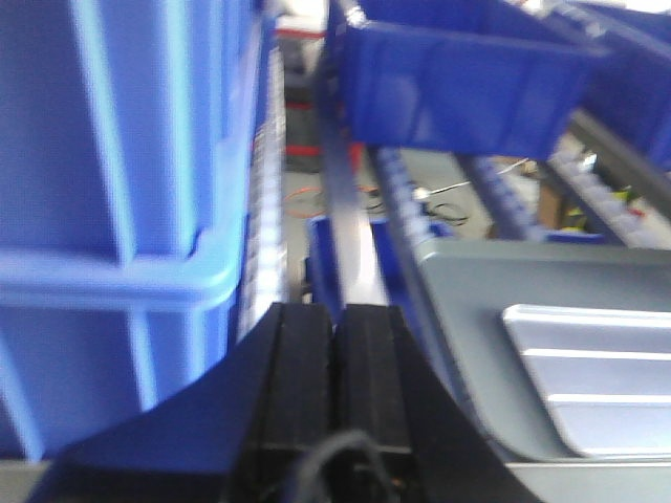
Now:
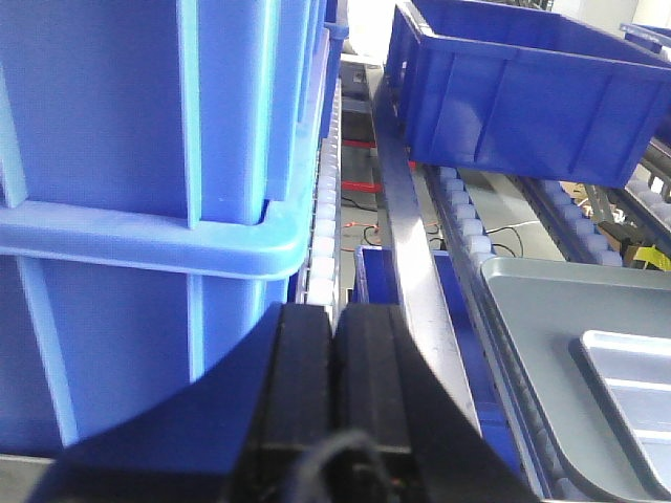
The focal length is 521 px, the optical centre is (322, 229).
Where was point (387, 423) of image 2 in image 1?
on the gripper
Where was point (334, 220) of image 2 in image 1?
[280, 205]
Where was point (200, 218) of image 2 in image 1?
[133, 256]
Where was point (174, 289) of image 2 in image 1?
[114, 325]
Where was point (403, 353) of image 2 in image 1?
on the gripper
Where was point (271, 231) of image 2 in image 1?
[203, 262]
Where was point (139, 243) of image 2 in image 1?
[76, 288]
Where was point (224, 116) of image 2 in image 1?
[148, 166]
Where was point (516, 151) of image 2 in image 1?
[449, 129]
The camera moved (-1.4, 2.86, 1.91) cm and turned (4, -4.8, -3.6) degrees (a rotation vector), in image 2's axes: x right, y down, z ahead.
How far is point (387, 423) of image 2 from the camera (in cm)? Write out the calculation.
Match in image 1: it moves with the camera, so can't triangulate
Depth: about 7.6 cm
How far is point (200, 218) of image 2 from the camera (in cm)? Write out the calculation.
Match in image 1: (133, 256)
Lens distortion: small
Corrected for the turn = (133, 256) rotated by (-4, 4.8, 3.6) degrees = (178, 281)
Shift in y = 281 - 218 = 63 px
Pixels from centre = 281 - 229 = 52 px
Depth = (focal length * move down - pixels from centre * move ahead) / shift = (521 * 2.86 - 52 * 1.91) / 63 = (1490.06 - 99.32) / 63 = 1390.74 / 63 = 22.1 cm
